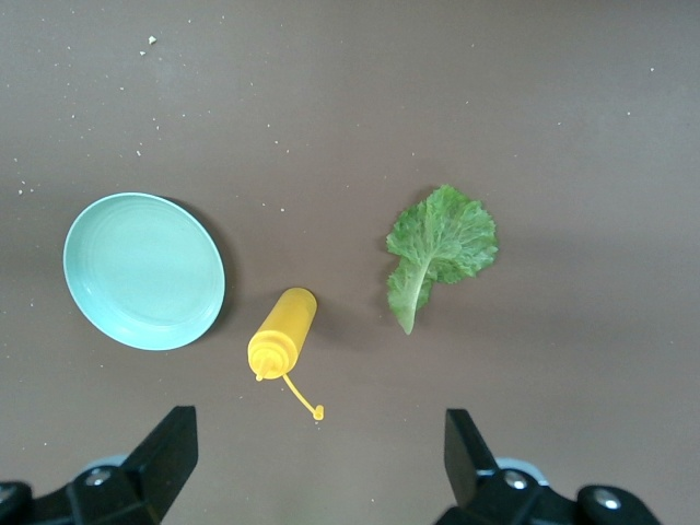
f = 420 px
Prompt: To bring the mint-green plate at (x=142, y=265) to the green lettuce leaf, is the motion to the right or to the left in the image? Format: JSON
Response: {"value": "right"}

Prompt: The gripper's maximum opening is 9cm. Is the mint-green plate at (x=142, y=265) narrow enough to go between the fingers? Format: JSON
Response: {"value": false}

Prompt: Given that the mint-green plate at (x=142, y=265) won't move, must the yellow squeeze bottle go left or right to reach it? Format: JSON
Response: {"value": "left"}

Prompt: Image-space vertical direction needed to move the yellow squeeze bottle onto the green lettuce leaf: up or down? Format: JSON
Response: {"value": "up"}

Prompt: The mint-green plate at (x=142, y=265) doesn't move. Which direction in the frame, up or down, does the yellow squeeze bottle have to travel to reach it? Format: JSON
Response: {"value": "up"}

